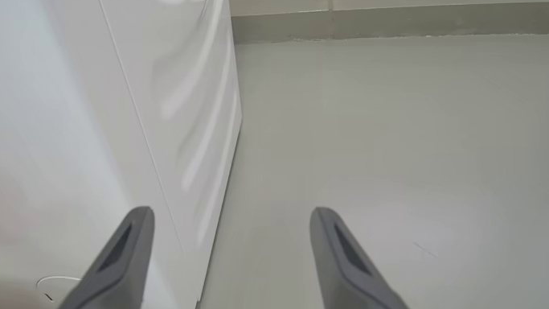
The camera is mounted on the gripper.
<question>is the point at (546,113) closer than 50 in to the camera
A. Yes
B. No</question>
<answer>A</answer>
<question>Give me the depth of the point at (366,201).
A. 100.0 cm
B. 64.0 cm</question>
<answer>B</answer>
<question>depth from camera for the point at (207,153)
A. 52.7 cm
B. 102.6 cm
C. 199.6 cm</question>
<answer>A</answer>
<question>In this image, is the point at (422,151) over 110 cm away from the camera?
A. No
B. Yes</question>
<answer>A</answer>
